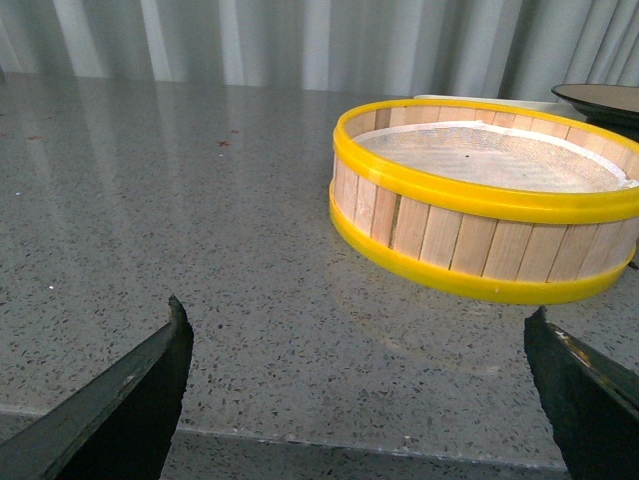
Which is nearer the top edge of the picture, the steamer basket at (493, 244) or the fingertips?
the steamer basket at (493, 244)
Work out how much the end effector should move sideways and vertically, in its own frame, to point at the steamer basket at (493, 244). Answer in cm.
8.3 centimeters right, 3.4 centimeters down
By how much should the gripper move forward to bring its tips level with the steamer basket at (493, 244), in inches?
about 4.1 inches
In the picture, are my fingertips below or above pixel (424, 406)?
above
